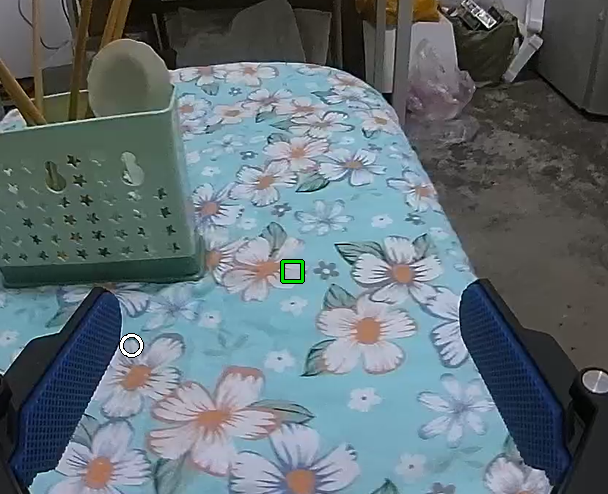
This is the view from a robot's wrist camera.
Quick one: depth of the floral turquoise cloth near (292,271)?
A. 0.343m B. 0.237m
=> A. 0.343m
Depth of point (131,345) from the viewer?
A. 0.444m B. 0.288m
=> B. 0.288m
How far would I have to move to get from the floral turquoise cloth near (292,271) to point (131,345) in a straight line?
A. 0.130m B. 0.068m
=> A. 0.130m
